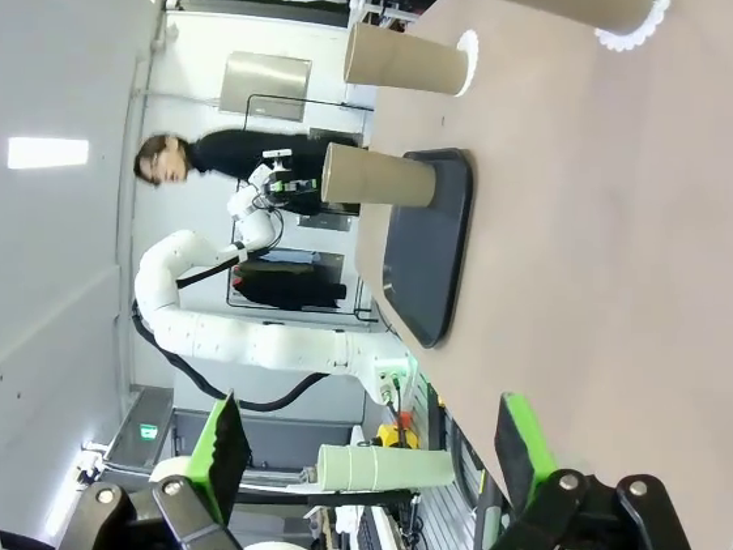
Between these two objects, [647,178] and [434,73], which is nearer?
[647,178]

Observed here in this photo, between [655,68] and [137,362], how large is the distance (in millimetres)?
5043

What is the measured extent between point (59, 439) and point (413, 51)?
360.1 centimetres

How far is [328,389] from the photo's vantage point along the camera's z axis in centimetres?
483.2

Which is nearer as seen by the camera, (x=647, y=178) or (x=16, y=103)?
(x=647, y=178)

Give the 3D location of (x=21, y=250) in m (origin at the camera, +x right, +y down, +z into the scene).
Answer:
(-2.100, -0.151, 2.352)

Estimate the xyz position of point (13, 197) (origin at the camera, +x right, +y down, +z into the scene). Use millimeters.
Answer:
(-2055, -449, 2201)

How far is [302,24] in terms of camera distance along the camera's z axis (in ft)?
14.29

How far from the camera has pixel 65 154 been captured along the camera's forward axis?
2.81 m

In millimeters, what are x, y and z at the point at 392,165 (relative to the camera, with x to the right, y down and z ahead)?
(37, -156, 660)

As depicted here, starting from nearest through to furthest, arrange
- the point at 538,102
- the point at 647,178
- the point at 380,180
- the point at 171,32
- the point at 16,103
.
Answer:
the point at 647,178 → the point at 538,102 → the point at 380,180 → the point at 16,103 → the point at 171,32

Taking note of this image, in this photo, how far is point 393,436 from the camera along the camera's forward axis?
3.425ft

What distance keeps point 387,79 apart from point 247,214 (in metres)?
0.83

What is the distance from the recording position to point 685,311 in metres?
0.23

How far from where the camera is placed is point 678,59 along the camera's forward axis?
0.23m

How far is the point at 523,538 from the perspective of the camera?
0.250 ft

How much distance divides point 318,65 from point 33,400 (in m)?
3.88

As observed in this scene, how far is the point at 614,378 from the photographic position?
282 mm

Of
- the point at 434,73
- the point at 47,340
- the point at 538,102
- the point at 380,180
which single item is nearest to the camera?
the point at 538,102

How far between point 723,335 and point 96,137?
4086mm

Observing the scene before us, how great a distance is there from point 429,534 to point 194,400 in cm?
415.8

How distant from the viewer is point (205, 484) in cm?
10.0

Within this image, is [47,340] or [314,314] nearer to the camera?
[47,340]
